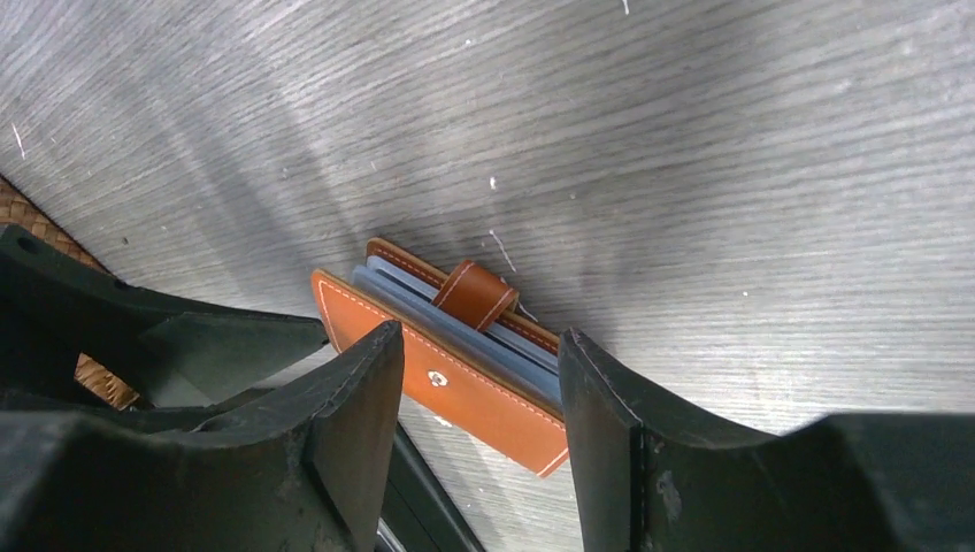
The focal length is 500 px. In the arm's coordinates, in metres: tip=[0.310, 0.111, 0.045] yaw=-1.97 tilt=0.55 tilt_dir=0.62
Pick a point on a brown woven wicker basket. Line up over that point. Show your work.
Brown woven wicker basket: pixel (18, 212)
Going straight down, the gripper lands at: (525, 279)
Gap right in the picture ~ -0.346 m
Gap up in the picture ~ -0.049 m, after correcting for the viewing angle (in raw pixels, the point is above the landing spot)
Picture right, in the arm's axes = (cos(yaw), sin(yaw)) = (cos(-1.97), sin(-1.97)) = (-0.389, -0.921)
Picture up, in the arm's axes = (-sin(yaw), cos(yaw)) = (0.921, -0.389)
Move = gap right * picture right + gap up * picture up = -0.346 * (-0.389, -0.921) + (-0.049) * (0.921, -0.389) = (0.089, 0.338) m
Goal = tip + move = (0.310, 0.111) + (0.089, 0.338) = (0.399, 0.449) m
Distance to move = sqrt(0.089**2 + 0.338**2) = 0.350 m
Lined up already (within 0.02 m)? 0.350 >= 0.02, so no
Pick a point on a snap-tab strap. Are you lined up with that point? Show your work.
Snap-tab strap: pixel (475, 296)
Going straight down, the gripper lands at: (525, 279)
Gap right in the picture ~ -0.013 m
Gap up in the picture ~ -0.005 m
Picture right, in the arm's axes = (cos(yaw), sin(yaw)) = (cos(-1.97), sin(-1.97)) = (-0.389, -0.921)
Picture up, in the arm's axes = (-sin(yaw), cos(yaw)) = (0.921, -0.389)
Move = gap right * picture right + gap up * picture up = -0.013 * (-0.389, -0.921) + (-0.005) * (0.921, -0.389) = (0.000, 0.014) m
Goal = tip + move = (0.310, 0.111) + (0.000, 0.014) = (0.310, 0.125) m
Distance to move = sqrt(0.000**2 + 0.014**2) = 0.014 m
Lined up (within 0.02 m)? 0.014 < 0.02, so yes
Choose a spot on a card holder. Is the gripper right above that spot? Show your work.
Card holder: pixel (448, 384)
Going straight down, the gripper lands at: (525, 279)
Gap right in the picture ~ -0.013 m
Gap up in the picture ~ -0.031 m
Picture right, in the arm's axes = (cos(yaw), sin(yaw)) = (cos(-1.97), sin(-1.97)) = (-0.389, -0.921)
Picture up, in the arm's axes = (-sin(yaw), cos(yaw)) = (0.921, -0.389)
Move = gap right * picture right + gap up * picture up = -0.013 * (-0.389, -0.921) + (-0.031) * (0.921, -0.389) = (-0.023, 0.024) m
Goal = tip + move = (0.310, 0.111) + (-0.023, 0.024) = (0.287, 0.135) m
Distance to move = sqrt((-0.023)**2 + 0.024**2) = 0.033 m
Lined up (within 0.02 m)? 0.033 >= 0.02, so no
